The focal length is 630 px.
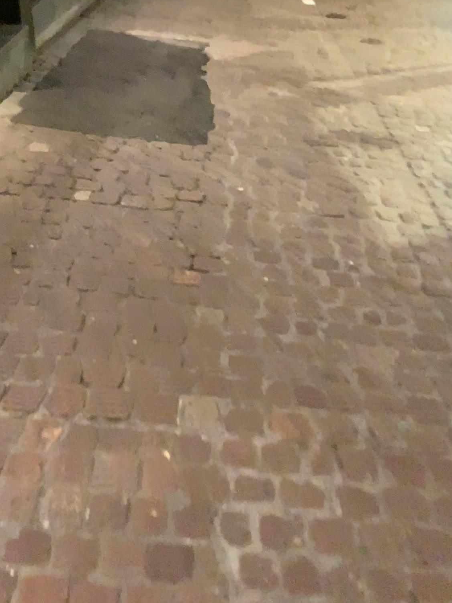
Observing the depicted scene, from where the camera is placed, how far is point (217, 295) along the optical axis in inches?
83.2

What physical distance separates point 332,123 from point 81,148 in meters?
1.47

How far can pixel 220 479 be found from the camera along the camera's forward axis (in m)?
1.50

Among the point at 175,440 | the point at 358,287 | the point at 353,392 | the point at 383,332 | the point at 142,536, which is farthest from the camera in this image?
the point at 358,287

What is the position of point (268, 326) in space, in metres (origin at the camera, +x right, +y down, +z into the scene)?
(0.13, 0.08, 2.01)

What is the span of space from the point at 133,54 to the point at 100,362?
3.25 meters

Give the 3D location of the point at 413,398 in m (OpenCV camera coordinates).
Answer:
(0.52, 0.27, 1.80)

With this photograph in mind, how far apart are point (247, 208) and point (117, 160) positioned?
0.70 metres

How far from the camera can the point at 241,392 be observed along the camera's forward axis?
1.75m

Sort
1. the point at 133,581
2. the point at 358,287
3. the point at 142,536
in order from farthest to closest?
the point at 358,287
the point at 142,536
the point at 133,581

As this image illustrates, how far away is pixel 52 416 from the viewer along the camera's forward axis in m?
1.58

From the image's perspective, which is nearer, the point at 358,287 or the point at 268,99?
the point at 358,287

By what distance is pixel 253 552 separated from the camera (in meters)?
1.37

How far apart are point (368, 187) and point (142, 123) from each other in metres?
1.24

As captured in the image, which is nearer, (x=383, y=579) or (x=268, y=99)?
(x=383, y=579)

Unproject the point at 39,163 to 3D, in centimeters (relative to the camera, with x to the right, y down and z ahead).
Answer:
(-84, -62, 279)

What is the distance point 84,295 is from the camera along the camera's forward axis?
2.01 metres

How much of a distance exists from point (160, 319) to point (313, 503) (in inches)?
29.5

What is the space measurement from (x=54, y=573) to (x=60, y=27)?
172 inches

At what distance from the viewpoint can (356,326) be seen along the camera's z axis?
206cm

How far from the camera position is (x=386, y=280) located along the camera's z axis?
7.57ft

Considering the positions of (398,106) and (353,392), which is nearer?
(353,392)

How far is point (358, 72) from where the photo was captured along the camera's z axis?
4.55 metres
